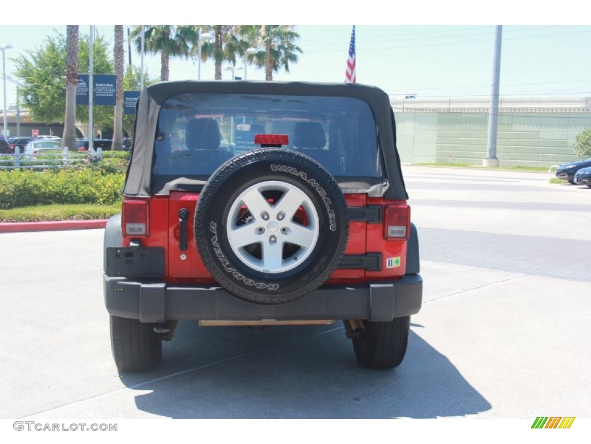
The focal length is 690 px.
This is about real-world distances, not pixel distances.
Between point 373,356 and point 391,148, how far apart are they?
1.52 meters

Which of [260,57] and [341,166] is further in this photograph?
[260,57]

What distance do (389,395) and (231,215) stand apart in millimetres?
1683

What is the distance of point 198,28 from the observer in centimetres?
4228

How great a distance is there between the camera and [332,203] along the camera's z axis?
160 inches

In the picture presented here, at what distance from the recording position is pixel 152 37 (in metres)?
41.1

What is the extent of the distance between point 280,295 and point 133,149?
145 centimetres

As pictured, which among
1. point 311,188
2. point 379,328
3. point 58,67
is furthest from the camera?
point 58,67

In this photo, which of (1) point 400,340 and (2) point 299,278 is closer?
(2) point 299,278

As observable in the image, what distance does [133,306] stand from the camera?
168 inches

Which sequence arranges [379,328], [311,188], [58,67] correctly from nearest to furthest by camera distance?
[311,188] < [379,328] < [58,67]

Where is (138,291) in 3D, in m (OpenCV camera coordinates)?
(-0.96, 0.42, 4.25)

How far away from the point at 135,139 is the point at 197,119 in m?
0.43

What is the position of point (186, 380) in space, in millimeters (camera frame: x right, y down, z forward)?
(-756, 1101, 4820)

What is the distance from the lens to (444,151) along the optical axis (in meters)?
56.1

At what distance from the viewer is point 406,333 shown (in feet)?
16.1

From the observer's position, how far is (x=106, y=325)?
6.28 metres

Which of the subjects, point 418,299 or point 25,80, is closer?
point 418,299

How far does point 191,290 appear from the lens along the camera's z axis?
4.25m

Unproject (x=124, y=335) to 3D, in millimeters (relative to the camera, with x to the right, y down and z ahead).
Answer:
(-1143, 754, 4633)

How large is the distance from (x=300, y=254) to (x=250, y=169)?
58cm

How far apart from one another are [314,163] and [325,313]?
37.1 inches

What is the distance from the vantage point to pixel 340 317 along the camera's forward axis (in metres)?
4.35
